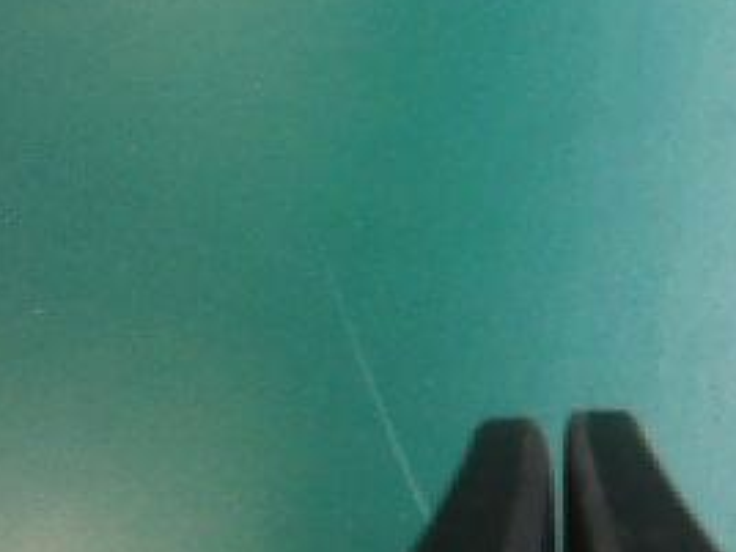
Input: 200 mm: is the spot at pixel (234, 446) farther than that from the camera? (yes/no)
Output: yes
Input: I need to know if the spot at pixel (86, 410) is closer than 800 mm to the camera. (yes/no)
Output: yes
Input: What's the distance from my viewpoint to the spot at pixel (372, 402)? I need it in millimetres.
Output: 338 mm
Input: distance from camera to the spot at pixel (75, 418)? I need it in millimetres.
Output: 346 mm
Input: Tell me how far into the scene the spot at pixel (295, 124) sits, measured from the camera. I need it in millimetres.
Output: 357 mm
Input: How far back from the lens is the spot at pixel (528, 204)? I need it in millimetres.
Output: 343 mm
Input: Work out how far the spot at pixel (196, 514) is from the camera's viewpoint. I need it in millimetres.
Output: 337 mm
Input: Measure the spot at pixel (234, 446) to the spot at pixel (295, 124), straight line. I need it in millimetres.
Output: 83 mm
